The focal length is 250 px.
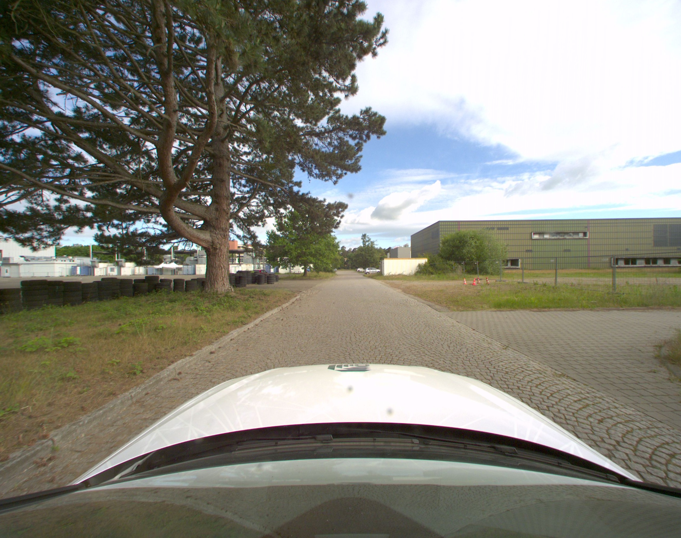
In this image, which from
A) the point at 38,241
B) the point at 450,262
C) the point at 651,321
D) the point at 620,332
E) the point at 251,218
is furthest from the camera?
the point at 450,262

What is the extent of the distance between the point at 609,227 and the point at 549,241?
1182cm

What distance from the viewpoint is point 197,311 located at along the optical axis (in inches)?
305

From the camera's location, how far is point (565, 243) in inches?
1949

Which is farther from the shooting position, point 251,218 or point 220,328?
point 251,218

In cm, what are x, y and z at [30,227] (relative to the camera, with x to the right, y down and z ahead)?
(-1011, -127, 817)

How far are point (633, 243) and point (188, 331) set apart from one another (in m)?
73.9

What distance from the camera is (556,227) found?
163 feet

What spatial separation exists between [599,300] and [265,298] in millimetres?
12712

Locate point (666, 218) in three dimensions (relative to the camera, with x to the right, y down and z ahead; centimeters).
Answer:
(6214, -941, 4927)

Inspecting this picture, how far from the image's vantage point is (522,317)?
7569mm

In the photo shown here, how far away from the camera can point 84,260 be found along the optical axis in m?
78.1

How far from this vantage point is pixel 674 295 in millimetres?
9086

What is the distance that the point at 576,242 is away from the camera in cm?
4948

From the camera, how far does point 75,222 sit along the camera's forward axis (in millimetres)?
8963

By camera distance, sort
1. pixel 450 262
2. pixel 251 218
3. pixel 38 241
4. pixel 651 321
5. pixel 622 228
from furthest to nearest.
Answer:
pixel 622 228
pixel 450 262
pixel 251 218
pixel 38 241
pixel 651 321

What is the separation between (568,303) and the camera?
355 inches

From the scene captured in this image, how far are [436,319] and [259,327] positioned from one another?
16.5 feet

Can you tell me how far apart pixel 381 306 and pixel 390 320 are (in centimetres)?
271

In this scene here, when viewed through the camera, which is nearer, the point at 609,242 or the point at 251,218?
the point at 251,218

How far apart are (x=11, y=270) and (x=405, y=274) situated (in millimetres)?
104933

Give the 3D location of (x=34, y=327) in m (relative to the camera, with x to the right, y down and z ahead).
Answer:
(-6.39, 1.21, 5.25)

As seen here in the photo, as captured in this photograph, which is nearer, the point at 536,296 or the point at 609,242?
the point at 536,296
